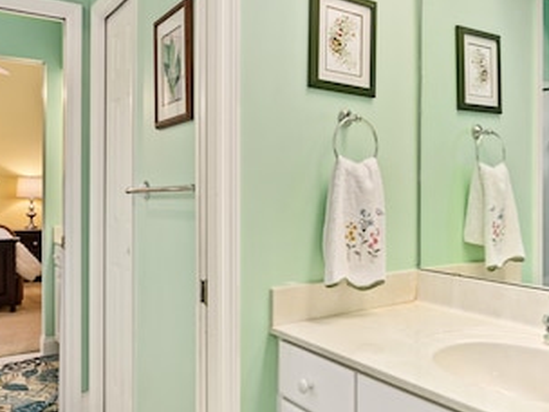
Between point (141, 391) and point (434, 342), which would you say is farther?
point (141, 391)

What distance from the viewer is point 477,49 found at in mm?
1698

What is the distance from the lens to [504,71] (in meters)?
1.63

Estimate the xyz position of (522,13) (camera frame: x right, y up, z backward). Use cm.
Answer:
(77, 60, -155)

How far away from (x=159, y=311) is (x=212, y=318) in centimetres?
67

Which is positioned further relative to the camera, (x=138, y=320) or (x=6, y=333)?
(x=6, y=333)

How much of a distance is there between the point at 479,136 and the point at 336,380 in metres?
0.94

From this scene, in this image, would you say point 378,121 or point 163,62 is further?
point 163,62

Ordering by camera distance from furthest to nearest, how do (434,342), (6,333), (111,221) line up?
(6,333) → (111,221) → (434,342)

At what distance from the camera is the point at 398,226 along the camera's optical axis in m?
1.78

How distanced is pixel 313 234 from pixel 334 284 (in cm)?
16

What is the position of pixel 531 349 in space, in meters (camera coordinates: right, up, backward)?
(0.65, -0.36, -1.27)

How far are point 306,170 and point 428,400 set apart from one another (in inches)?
30.7

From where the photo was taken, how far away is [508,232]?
1623 millimetres

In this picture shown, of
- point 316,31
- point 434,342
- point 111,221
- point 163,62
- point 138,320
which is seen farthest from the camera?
point 111,221

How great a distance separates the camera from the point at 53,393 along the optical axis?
347 cm

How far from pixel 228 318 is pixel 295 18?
0.88 m

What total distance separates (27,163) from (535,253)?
724cm

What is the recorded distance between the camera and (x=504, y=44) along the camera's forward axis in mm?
1623

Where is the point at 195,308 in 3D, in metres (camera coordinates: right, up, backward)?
(-0.23, -0.31, -1.71)

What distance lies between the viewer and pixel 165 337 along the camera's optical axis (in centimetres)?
209

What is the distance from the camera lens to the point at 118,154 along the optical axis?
2779mm

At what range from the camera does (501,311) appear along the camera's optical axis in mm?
1525
